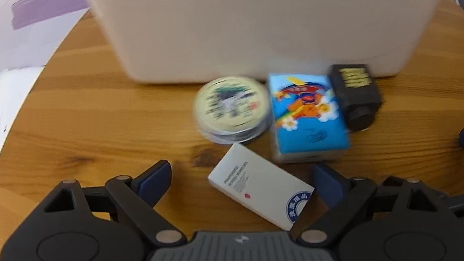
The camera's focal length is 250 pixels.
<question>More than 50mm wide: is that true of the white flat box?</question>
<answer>no</answer>
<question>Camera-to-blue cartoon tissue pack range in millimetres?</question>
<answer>157mm</answer>
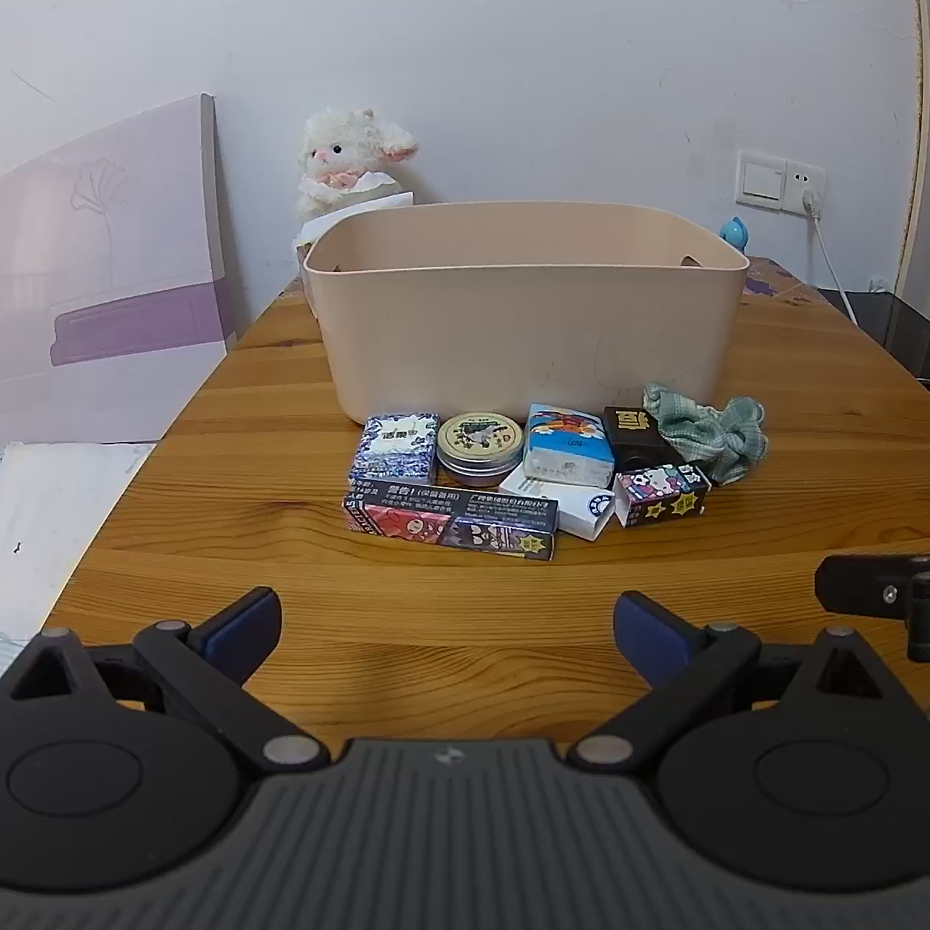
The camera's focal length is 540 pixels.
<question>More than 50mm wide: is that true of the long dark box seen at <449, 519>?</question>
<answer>no</answer>
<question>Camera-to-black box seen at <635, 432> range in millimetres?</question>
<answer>299mm</answer>
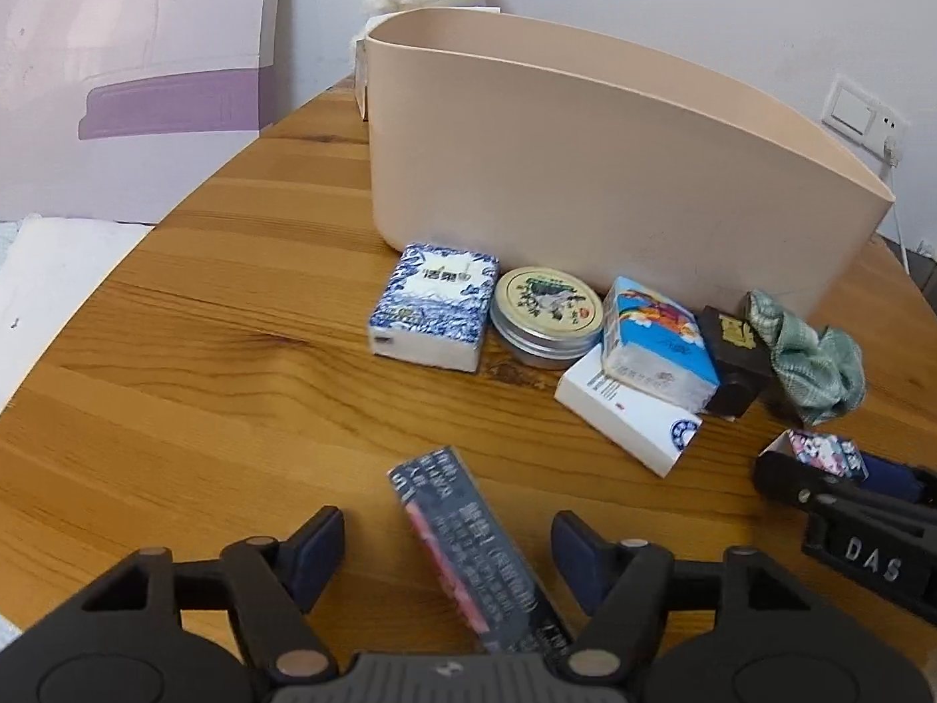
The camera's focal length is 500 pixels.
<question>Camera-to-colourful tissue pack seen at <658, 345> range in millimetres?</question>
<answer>187mm</answer>
